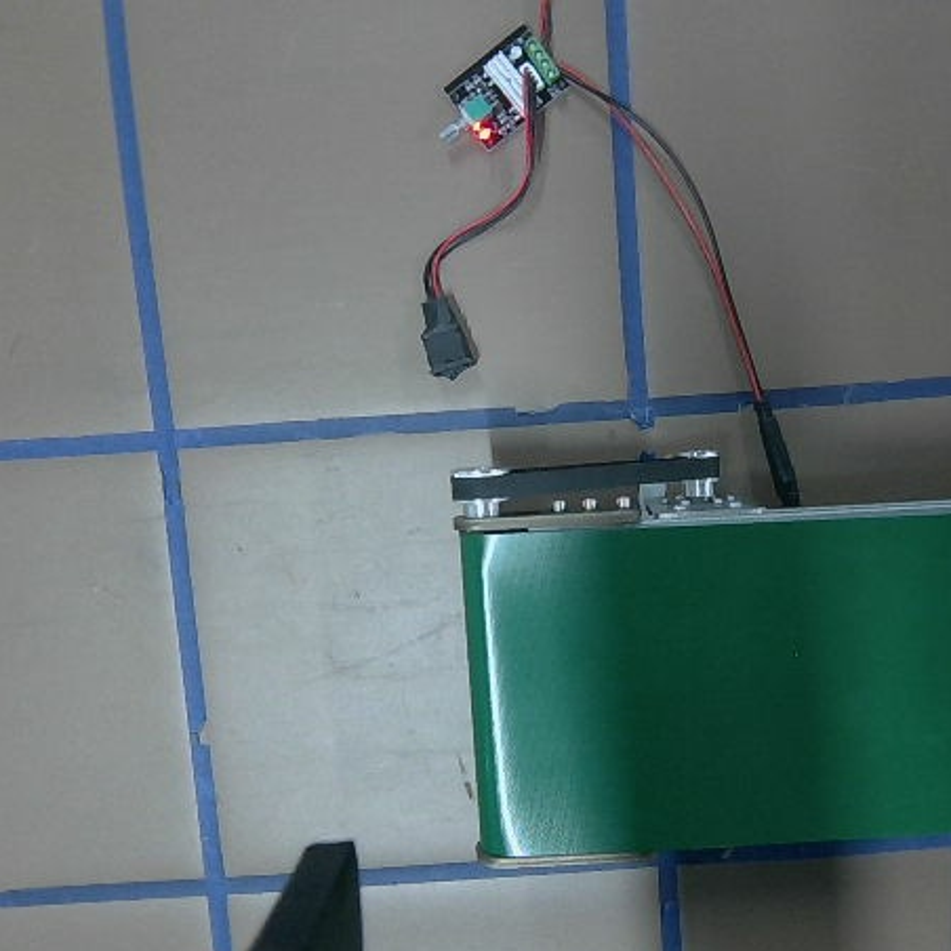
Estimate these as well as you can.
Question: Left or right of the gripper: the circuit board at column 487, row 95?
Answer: left

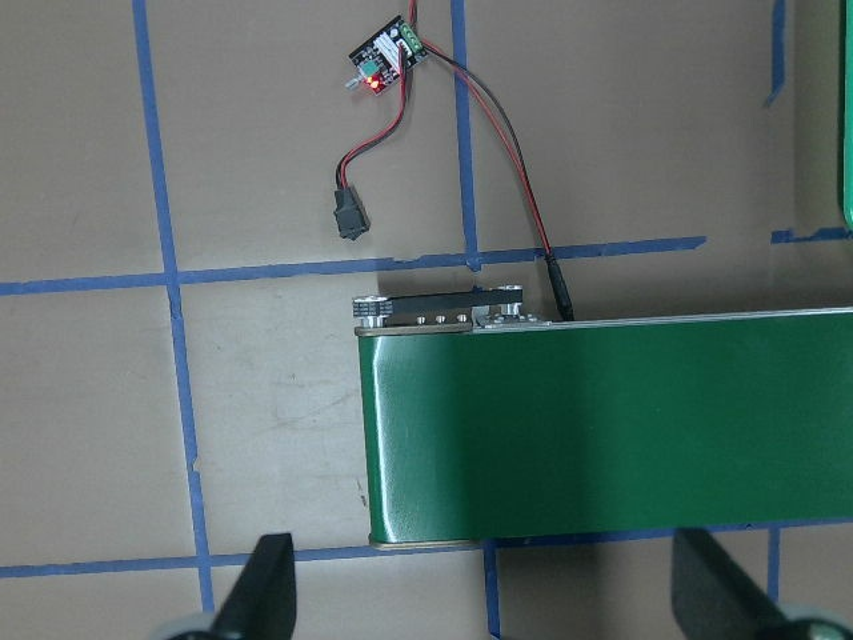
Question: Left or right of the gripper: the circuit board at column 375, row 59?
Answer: left

